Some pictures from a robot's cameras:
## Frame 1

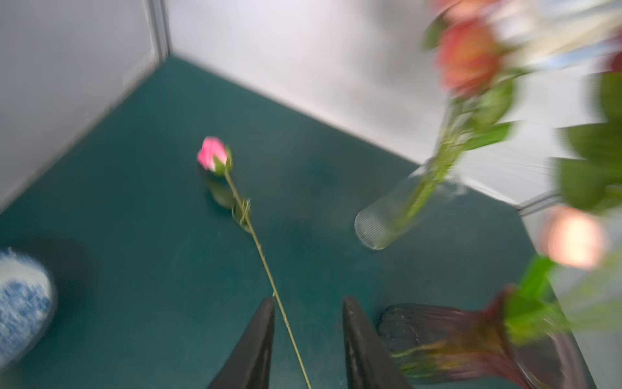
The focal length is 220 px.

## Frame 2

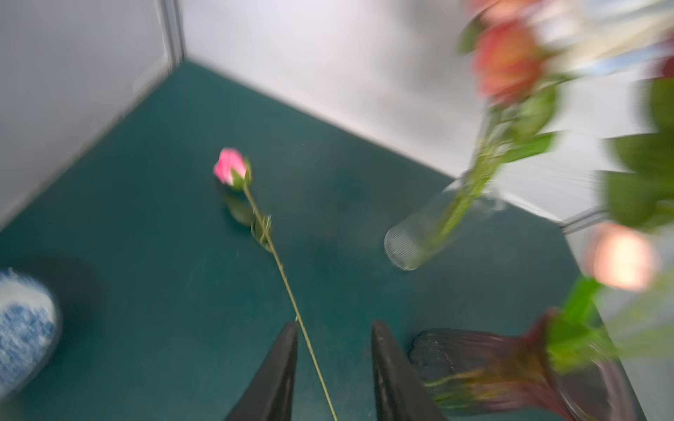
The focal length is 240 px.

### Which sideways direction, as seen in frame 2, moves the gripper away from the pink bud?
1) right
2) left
1

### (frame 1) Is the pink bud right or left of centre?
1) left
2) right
1

